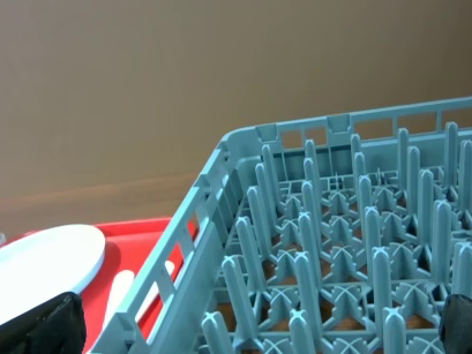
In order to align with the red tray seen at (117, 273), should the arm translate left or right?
That's left.

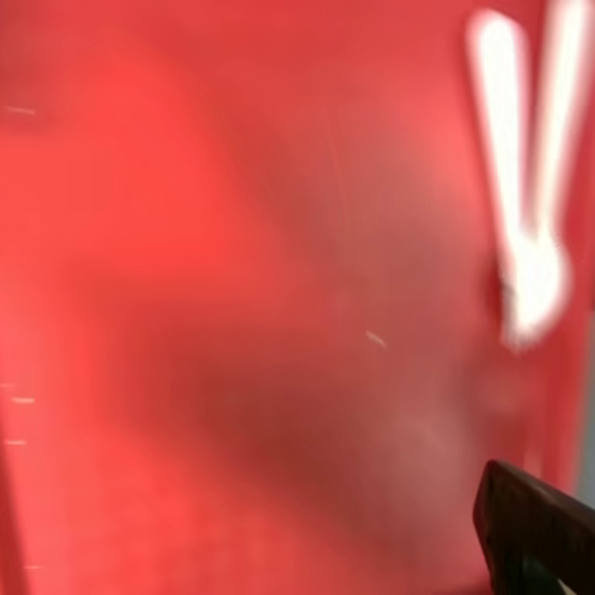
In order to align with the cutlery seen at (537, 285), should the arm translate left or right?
That's right.

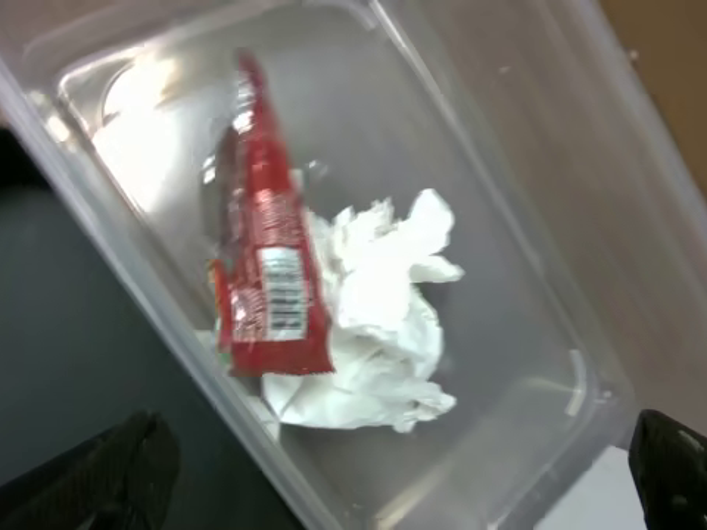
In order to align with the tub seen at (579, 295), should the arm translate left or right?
That's right.

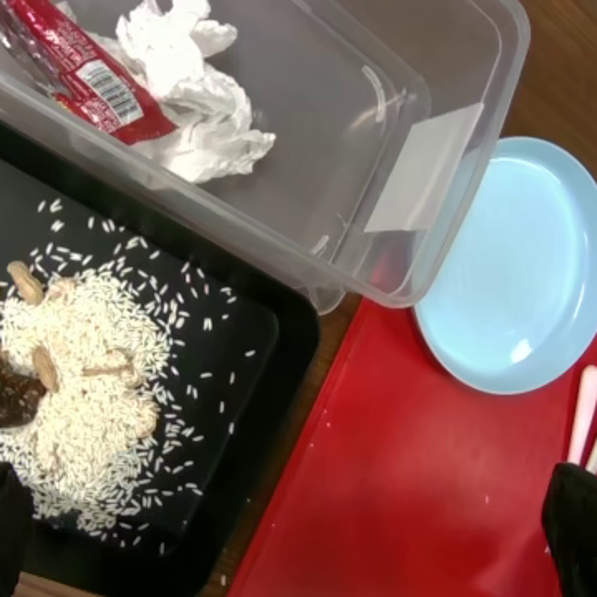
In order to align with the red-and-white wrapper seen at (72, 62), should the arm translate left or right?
That's left.

